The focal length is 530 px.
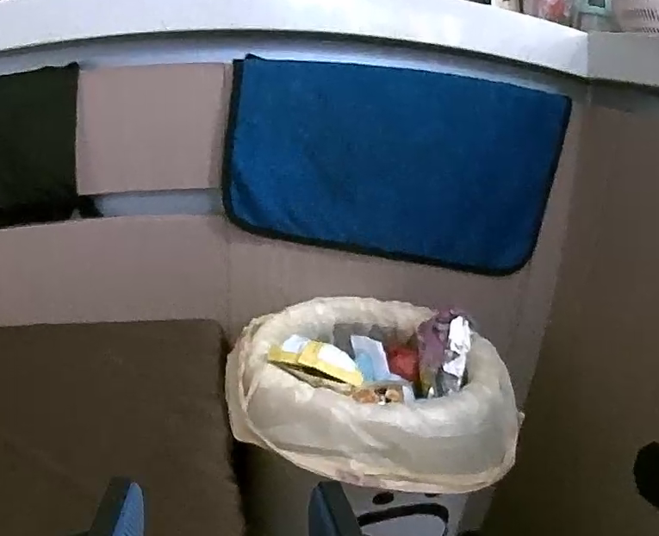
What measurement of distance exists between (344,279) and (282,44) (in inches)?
10.11

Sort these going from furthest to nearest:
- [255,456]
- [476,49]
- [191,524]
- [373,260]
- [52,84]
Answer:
[373,260]
[476,49]
[52,84]
[255,456]
[191,524]

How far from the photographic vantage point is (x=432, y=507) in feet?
1.34

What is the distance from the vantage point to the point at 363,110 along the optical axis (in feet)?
1.70

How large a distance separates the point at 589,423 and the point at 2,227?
69.6 cm

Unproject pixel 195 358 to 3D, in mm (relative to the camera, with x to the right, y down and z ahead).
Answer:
(-124, 83, 473)

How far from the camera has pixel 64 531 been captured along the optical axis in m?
0.26

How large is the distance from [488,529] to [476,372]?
450 mm

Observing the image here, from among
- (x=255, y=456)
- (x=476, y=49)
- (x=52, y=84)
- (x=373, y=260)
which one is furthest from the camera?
(x=373, y=260)

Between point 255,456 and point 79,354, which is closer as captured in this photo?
point 255,456

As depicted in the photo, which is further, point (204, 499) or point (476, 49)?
point (476, 49)

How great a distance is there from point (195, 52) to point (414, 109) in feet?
0.73

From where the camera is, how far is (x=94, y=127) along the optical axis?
470 mm

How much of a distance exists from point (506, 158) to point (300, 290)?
27.5 centimetres

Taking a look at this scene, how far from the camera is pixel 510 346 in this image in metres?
0.66

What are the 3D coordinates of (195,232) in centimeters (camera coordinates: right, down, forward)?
(-13.6, -3.8, 52.9)

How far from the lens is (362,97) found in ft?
1.69

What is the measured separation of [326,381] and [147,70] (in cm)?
33.2

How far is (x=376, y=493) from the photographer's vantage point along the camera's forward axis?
15.07 inches

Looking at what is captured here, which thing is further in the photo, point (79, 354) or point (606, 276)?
point (606, 276)

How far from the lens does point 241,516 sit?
0.30 metres

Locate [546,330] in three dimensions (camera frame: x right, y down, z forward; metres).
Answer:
(0.291, 0.072, 0.661)

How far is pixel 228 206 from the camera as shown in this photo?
20.38 inches
